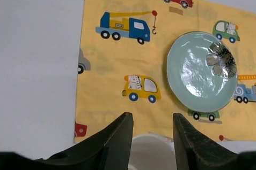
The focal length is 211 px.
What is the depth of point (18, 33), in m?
0.386
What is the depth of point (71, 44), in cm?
41.7
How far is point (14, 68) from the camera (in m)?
0.376
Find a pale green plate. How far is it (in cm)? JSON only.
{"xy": [193, 77], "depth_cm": 50.3}
